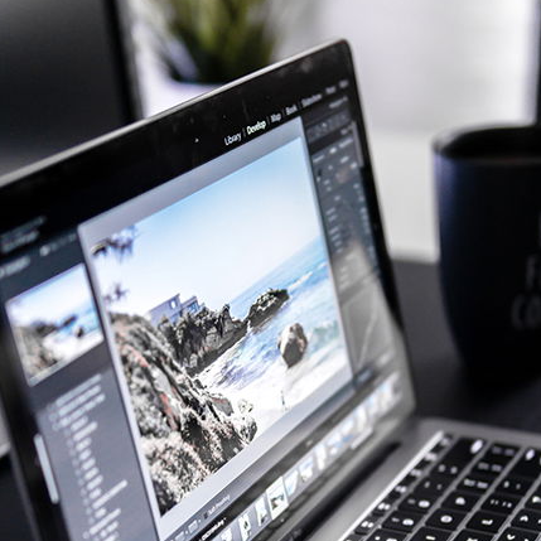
**What's the z-distance of the black coffee mug from the camera? Report lengths in centimetres. Roughly is fine. Format: JSON**
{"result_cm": 80}

